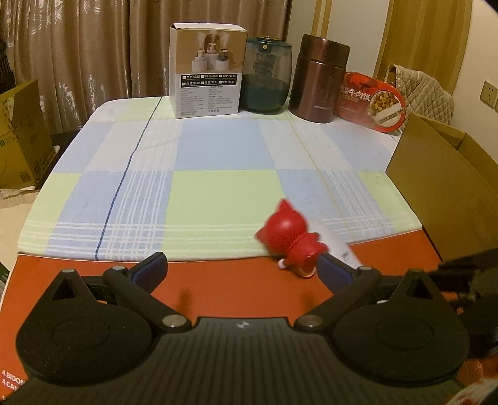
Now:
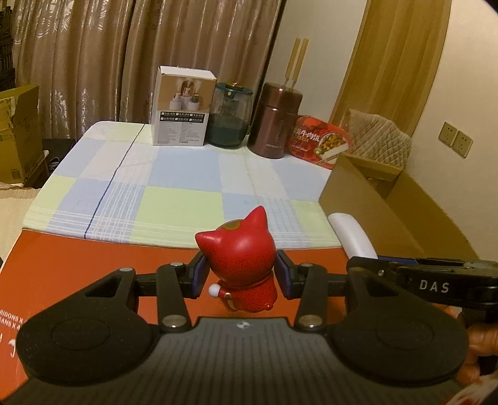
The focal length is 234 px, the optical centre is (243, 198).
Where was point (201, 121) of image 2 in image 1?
[234, 82]
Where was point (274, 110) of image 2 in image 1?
[319, 64]
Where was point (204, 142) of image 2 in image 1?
[239, 109]
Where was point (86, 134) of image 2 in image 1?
[91, 118]
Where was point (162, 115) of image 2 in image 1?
[183, 80]
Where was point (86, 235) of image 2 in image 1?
[97, 256]
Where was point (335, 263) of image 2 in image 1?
[420, 252]
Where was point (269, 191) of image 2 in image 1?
[331, 162]
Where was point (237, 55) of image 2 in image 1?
[252, 18]
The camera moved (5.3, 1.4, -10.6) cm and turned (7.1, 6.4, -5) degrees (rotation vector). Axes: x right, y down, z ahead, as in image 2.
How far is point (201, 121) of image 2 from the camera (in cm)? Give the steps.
Match in image 1: (234, 82)
Lens distortion: too large to triangulate
Depth by eye: about 54.3 cm
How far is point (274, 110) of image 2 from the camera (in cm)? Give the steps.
Match in image 1: (319, 64)
Lens distortion: too large to triangulate
Depth by eye: about 55.9 cm
